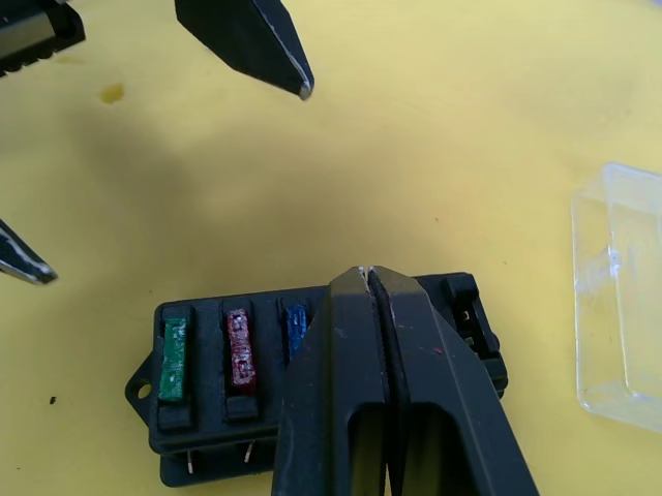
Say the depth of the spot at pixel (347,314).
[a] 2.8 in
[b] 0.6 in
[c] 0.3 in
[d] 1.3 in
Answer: [a] 2.8 in
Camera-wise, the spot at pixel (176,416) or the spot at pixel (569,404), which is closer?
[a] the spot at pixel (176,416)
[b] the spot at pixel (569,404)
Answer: [a] the spot at pixel (176,416)
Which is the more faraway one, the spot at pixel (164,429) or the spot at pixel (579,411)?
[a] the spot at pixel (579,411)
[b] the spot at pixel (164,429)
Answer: [a] the spot at pixel (579,411)
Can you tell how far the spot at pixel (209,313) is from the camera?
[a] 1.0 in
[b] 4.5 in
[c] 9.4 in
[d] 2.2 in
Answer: [b] 4.5 in
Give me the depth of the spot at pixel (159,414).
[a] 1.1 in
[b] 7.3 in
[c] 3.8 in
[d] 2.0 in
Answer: [c] 3.8 in
